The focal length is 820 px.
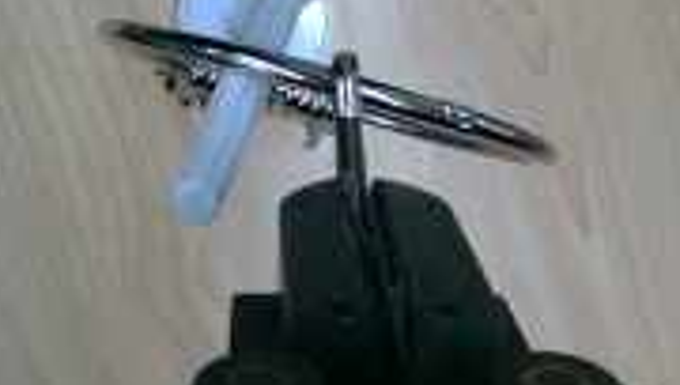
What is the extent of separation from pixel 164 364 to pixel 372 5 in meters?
0.17

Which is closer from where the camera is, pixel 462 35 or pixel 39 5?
pixel 39 5

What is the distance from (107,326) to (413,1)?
0.583ft

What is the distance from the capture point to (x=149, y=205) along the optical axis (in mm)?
320

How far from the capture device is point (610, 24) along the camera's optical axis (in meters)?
0.34

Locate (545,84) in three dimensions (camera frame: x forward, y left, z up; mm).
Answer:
(342, -83, 44)

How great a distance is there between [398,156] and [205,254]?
0.285 ft

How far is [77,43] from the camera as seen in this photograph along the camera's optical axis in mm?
309

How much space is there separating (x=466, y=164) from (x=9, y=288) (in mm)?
189

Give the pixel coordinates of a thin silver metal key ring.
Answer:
(330,88)

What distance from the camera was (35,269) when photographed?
1.034ft

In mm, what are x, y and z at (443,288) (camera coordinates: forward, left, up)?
(84, -10, -10)

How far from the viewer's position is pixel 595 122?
347mm

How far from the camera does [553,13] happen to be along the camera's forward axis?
1.112 feet

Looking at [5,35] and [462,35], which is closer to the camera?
[5,35]

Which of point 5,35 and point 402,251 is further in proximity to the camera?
point 5,35

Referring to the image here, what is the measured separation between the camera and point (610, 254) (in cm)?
35.5

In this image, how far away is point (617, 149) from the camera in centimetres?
35.0
